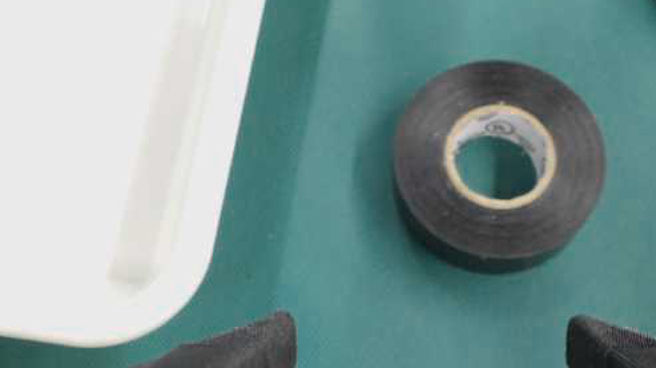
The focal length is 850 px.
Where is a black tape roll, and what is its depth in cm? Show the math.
Location: (507, 100)
Endpoints: (394, 166), (604, 166)
Size in the image = 604 − 394 = 210 px
Actual size ≈ 6.9 cm
Depth = focal length × actual size / size in the image = 850 × 6.9 / 210 = 27.9 cm
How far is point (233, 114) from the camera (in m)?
0.25
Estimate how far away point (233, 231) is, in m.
0.28
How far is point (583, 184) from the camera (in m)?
0.28
